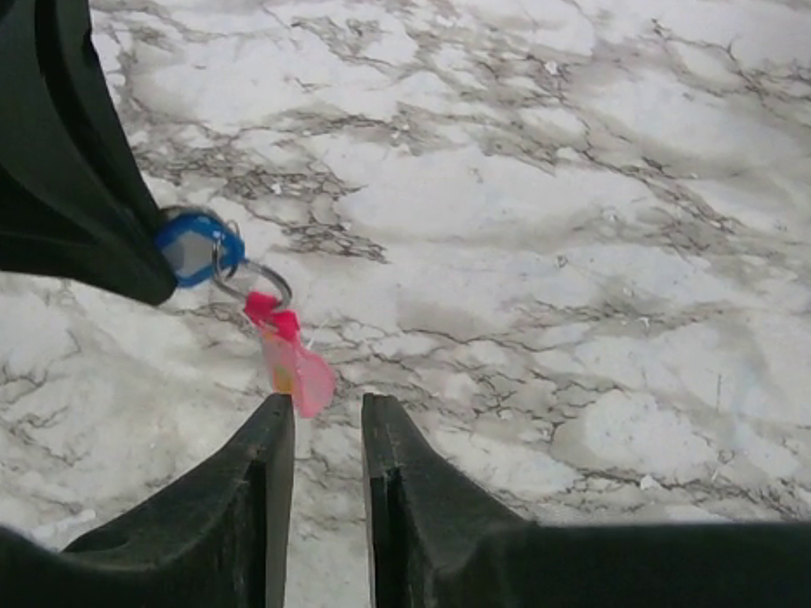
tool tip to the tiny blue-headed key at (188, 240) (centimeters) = 7
